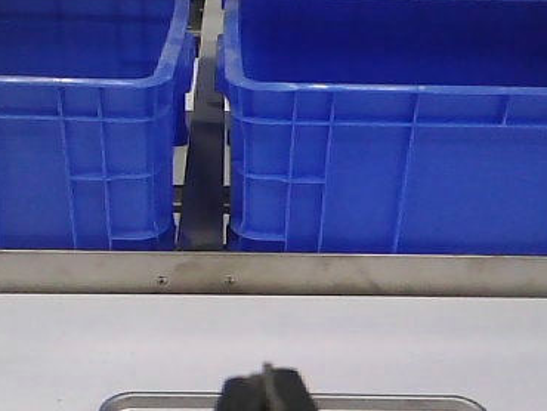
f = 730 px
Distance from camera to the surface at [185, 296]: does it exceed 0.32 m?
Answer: Yes.
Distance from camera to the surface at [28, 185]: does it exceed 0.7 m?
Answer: No.
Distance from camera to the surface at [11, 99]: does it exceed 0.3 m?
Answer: Yes.
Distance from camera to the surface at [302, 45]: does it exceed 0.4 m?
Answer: Yes.
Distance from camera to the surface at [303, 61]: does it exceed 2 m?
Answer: No.
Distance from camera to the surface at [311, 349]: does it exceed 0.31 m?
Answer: Yes.
